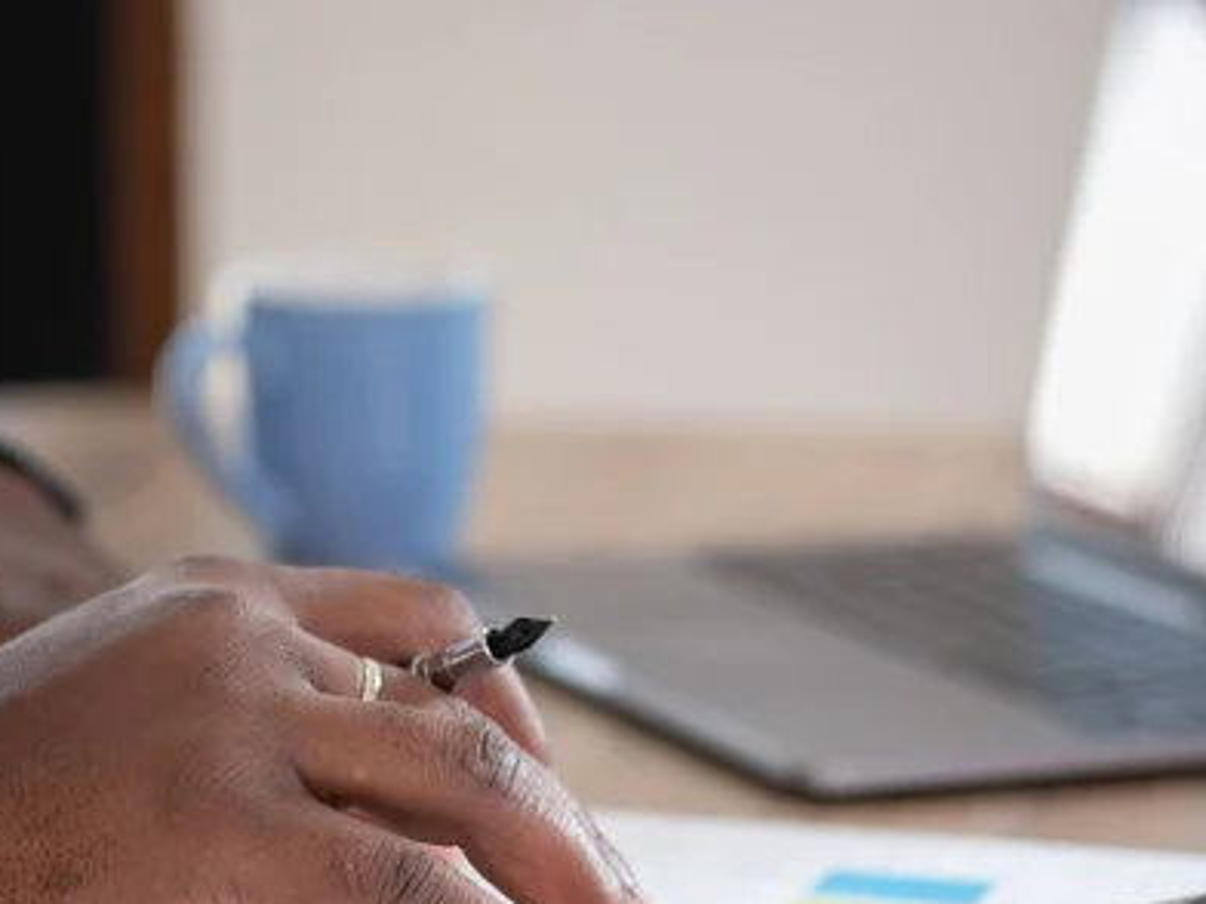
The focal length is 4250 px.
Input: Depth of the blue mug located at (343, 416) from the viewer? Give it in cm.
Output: It's about 122.7 centimeters away.
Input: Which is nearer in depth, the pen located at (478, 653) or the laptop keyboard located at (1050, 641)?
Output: The pen is nearer.
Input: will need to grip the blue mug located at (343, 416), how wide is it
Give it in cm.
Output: Around 9.6 centimeters, I'd say.
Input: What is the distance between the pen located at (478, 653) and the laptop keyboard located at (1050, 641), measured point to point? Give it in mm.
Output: Roughly 338 millimeters.
